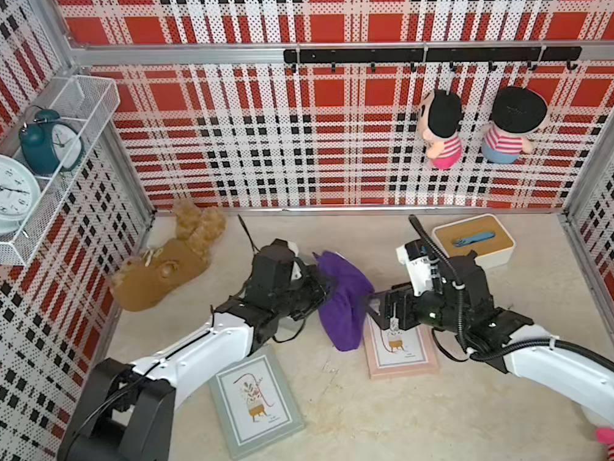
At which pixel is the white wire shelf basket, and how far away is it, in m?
(88, 104), 0.921 m
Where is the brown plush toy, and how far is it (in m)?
(145, 279), 0.981 m
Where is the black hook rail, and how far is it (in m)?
(570, 56), 0.900 m
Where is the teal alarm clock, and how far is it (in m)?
(51, 146), 0.721 m
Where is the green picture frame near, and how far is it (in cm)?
(255, 412), 87.4 cm
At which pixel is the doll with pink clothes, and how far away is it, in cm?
(440, 120), 99.3 cm
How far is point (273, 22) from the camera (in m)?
0.88
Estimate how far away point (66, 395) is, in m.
0.92
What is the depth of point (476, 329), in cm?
65.9
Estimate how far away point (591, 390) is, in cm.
50.6
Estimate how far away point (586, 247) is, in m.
1.21
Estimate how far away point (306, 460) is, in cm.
83.4
